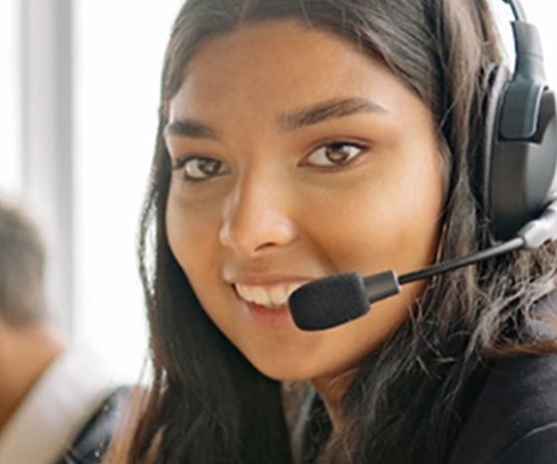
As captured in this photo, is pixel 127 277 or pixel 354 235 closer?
pixel 354 235

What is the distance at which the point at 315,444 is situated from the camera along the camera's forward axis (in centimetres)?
102

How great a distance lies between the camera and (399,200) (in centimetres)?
84

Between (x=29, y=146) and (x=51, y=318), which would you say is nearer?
(x=51, y=318)

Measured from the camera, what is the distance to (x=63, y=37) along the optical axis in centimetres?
242

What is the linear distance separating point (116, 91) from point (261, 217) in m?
1.64

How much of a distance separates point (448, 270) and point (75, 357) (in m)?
0.84

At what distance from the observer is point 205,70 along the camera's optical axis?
87 cm

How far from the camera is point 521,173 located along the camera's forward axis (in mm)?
851

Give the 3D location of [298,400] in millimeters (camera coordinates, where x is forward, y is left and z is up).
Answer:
(1056, -17, -142)

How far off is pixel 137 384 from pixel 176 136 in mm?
318

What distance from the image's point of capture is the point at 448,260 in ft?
2.80

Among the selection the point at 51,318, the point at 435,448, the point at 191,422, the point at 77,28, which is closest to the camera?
the point at 435,448

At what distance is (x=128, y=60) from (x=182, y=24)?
59.9 inches

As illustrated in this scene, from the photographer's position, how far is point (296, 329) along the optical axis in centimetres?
87

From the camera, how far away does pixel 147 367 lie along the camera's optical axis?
1.10m

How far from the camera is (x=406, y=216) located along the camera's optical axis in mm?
843

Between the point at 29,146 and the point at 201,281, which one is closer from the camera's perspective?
the point at 201,281

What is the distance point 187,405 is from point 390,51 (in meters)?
0.37

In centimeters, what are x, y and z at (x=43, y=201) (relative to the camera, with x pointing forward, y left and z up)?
(242, 45, 6)

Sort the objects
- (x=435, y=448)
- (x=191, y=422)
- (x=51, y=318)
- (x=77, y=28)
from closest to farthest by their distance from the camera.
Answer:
(x=435, y=448)
(x=191, y=422)
(x=51, y=318)
(x=77, y=28)

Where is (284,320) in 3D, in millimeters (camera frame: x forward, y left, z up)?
(870, -4, -62)

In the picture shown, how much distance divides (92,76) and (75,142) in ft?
0.43
